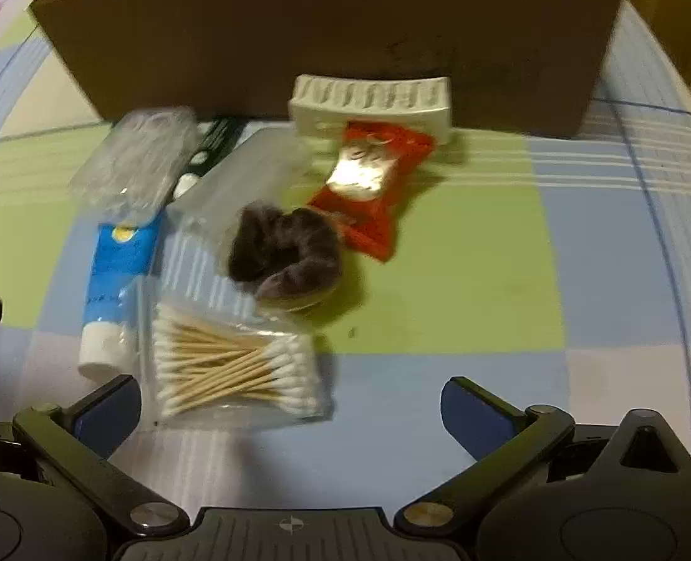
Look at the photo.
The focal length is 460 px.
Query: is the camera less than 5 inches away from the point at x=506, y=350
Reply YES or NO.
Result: NO.
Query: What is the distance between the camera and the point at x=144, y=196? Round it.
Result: 9 inches.
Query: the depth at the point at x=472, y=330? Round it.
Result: 9 inches.
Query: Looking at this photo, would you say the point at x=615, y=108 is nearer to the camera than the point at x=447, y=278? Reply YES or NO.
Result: NO.
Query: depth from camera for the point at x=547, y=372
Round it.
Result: 8 inches.
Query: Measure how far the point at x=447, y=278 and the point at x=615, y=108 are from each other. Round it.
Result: 7 inches.
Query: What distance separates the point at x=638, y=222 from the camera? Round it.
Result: 9 inches.
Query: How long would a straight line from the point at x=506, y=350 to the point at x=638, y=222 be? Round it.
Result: 5 inches.
